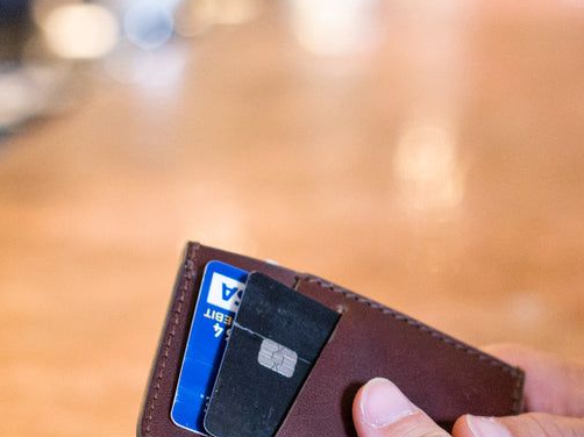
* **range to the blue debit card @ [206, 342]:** 24.0 in
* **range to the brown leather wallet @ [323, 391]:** 24.3 in
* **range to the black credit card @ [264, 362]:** 24.2 in
